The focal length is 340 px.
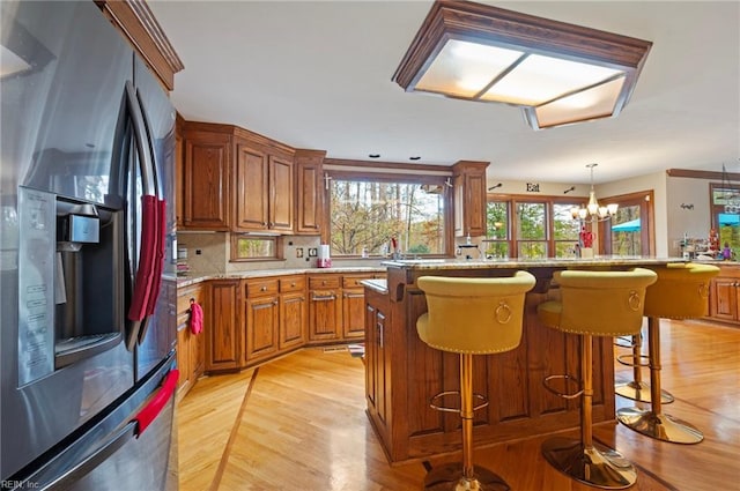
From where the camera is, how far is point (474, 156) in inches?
185

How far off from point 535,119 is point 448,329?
192cm

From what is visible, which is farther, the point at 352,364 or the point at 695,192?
the point at 695,192

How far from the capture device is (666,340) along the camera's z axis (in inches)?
168

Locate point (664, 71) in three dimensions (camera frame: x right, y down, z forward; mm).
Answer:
(2143, -1272, 2457)

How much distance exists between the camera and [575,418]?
2.17 metres

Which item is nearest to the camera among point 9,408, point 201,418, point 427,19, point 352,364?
point 9,408

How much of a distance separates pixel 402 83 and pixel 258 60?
99 centimetres

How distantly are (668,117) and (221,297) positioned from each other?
4714 millimetres

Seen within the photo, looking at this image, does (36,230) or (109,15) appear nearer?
(36,230)

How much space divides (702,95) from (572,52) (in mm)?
1934

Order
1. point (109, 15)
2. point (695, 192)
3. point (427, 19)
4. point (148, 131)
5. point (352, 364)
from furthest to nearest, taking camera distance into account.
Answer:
1. point (695, 192)
2. point (352, 364)
3. point (427, 19)
4. point (109, 15)
5. point (148, 131)

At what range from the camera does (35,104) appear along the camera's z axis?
66cm

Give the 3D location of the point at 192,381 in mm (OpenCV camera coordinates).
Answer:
(-1501, 1154, 2854)

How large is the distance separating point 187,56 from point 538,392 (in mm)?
3102

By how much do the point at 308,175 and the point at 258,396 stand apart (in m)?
2.65

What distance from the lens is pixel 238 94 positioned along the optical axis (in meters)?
2.74

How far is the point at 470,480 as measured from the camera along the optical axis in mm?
1583

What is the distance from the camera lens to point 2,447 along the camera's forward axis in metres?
0.59

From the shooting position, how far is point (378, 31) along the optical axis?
1.99m

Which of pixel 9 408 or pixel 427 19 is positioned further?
pixel 427 19

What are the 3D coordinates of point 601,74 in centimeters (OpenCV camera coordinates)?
(142, -105, 206)

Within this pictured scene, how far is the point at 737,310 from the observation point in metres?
4.77
